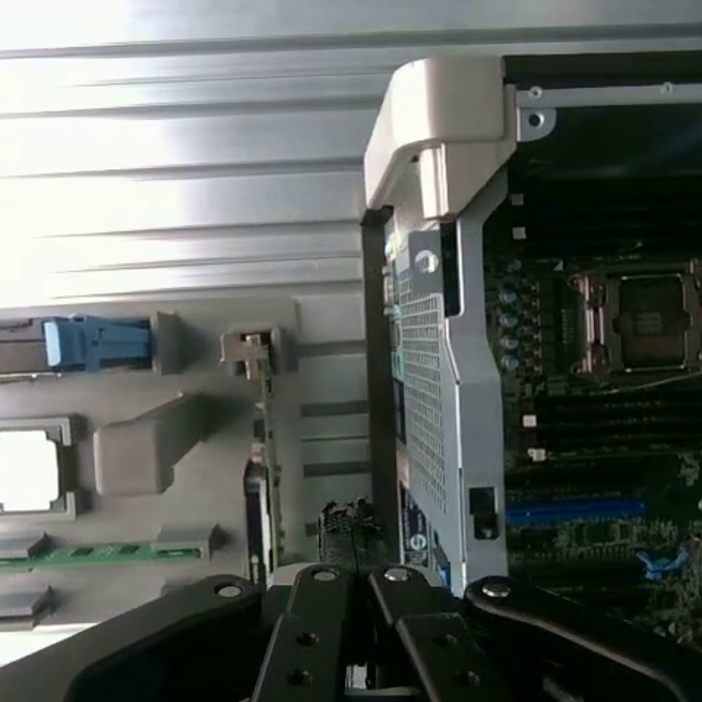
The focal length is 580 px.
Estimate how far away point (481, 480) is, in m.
0.213
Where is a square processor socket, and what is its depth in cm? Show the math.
Location: (648, 313)
Edges: (643, 265), (650, 372)
Apparent size = √((650 - 643)² + (372 - 265)²) = 107 px
Real size ≈ 6.8 cm
Depth = focal length · real size / apparent size = 580 · 6.8 / 107 = 36.9 cm
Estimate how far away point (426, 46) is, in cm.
37.1
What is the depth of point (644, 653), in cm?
8.3
